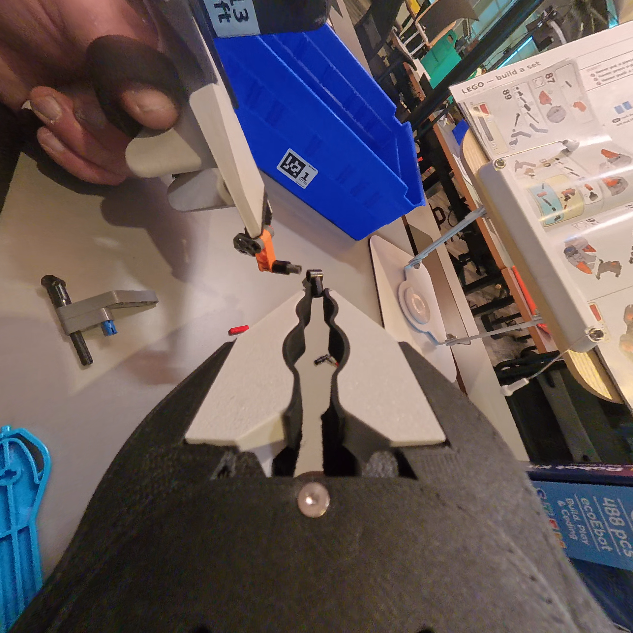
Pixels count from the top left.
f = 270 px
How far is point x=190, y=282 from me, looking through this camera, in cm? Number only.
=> 20.9
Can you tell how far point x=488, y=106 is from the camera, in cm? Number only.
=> 30.9
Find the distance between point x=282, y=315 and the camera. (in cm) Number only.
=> 10.9
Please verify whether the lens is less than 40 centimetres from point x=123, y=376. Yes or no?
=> Yes.
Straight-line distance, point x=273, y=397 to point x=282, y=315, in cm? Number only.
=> 4.2
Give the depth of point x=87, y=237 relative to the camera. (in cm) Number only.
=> 17.6
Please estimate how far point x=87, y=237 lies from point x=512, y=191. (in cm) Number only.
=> 37.1
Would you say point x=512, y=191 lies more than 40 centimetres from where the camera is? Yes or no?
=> No.
